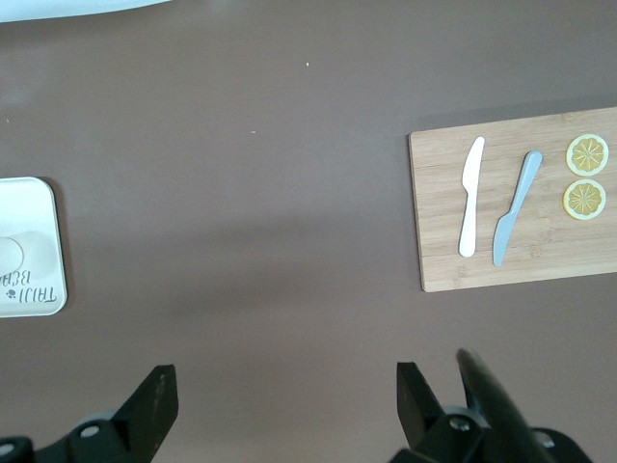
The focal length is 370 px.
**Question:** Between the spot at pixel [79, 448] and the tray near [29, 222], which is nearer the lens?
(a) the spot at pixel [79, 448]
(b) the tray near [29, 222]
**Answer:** (a)

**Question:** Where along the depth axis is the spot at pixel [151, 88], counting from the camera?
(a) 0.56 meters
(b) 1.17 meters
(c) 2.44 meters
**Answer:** (a)

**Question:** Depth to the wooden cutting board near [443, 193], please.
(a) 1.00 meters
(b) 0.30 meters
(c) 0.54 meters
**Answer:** (c)

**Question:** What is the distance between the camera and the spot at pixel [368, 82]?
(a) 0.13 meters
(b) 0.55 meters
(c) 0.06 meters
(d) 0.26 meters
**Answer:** (b)

